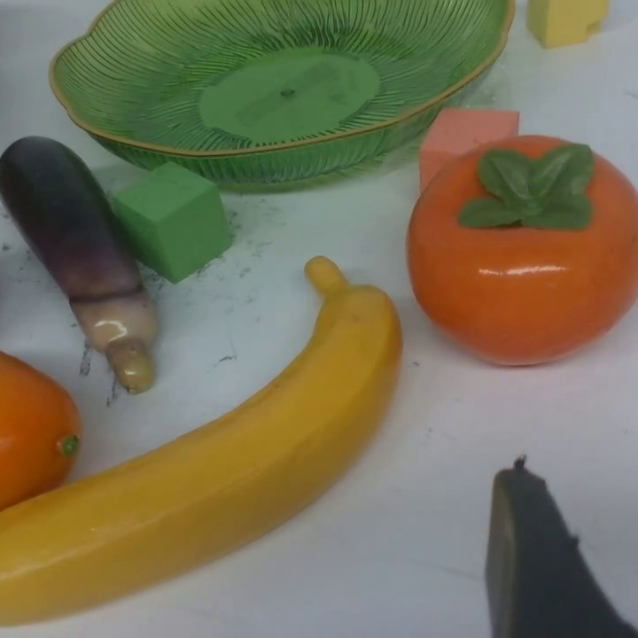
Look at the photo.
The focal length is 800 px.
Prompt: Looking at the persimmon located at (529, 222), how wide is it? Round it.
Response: 8 cm

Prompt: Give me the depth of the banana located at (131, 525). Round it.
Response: 22 cm

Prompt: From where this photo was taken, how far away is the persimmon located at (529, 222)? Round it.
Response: 26 cm

